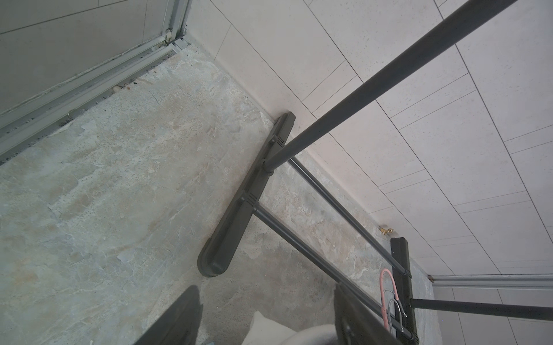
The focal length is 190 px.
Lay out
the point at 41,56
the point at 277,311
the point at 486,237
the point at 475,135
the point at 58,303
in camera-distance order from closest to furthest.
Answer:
1. the point at 58,303
2. the point at 41,56
3. the point at 277,311
4. the point at 475,135
5. the point at 486,237

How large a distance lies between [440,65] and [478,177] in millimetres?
284

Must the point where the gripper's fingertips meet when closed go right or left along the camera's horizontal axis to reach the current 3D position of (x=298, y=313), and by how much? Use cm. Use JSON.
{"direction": "right", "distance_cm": 5.1}

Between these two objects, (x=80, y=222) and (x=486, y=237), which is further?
(x=486, y=237)

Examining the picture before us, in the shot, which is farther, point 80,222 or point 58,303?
point 80,222

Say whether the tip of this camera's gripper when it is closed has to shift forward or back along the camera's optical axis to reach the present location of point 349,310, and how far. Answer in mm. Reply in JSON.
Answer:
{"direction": "back", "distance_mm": 19}

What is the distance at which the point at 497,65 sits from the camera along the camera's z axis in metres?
0.32

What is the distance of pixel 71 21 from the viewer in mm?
212

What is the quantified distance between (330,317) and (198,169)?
14.42 inches

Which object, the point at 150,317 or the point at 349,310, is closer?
the point at 349,310

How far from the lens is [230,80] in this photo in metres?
0.43

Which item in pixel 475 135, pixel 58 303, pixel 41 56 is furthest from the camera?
pixel 475 135

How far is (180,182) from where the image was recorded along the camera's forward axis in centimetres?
29.0

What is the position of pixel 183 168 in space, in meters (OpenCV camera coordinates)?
(-0.133, -0.018, 0.299)

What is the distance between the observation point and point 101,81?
0.934ft

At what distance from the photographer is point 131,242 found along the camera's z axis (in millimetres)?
233

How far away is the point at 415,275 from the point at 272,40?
2.688ft

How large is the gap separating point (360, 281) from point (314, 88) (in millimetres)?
449

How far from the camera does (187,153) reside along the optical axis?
0.31 metres

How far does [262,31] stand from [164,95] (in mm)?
229

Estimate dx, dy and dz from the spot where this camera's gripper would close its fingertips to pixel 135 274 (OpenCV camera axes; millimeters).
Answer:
(-156, 51, 130)

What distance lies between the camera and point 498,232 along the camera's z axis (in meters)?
0.54

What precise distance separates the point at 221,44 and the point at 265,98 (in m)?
0.14

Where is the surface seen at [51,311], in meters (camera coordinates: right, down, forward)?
(-0.204, 0.115, 0.180)

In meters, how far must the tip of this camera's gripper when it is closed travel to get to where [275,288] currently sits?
0.26

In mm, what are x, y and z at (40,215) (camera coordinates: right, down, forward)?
(-231, 33, 195)

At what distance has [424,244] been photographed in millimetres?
671
